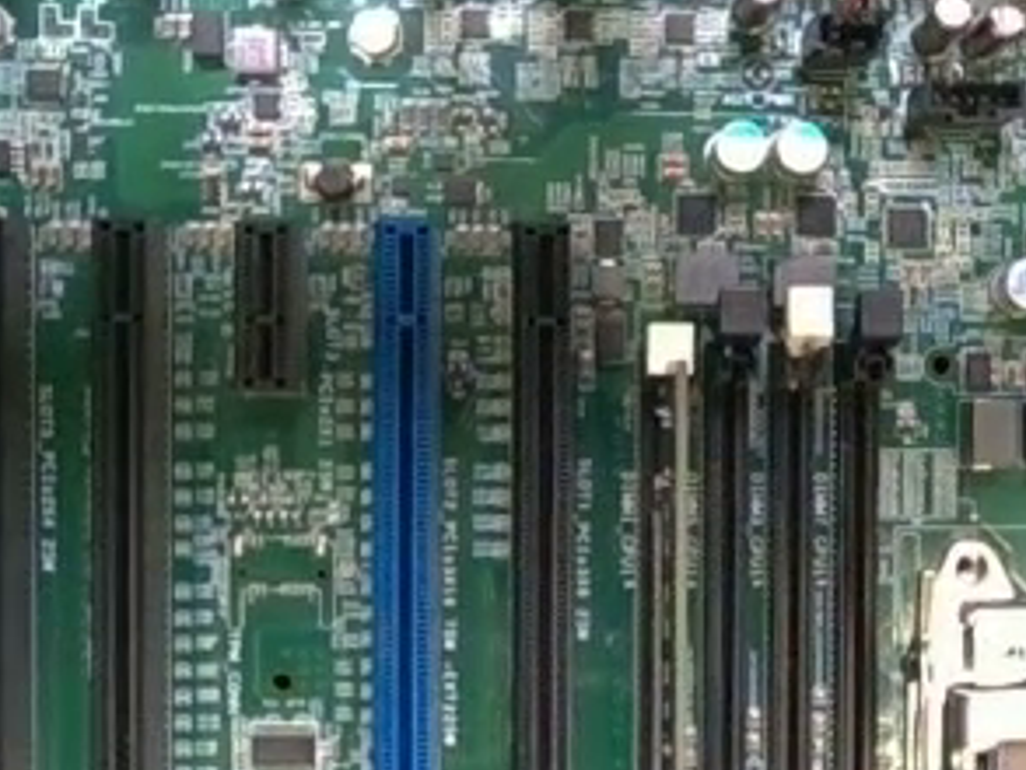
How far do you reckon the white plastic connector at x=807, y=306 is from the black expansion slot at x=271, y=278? 81 millimetres
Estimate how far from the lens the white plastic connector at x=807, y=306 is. 200 millimetres
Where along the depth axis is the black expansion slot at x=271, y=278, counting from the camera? 209 millimetres
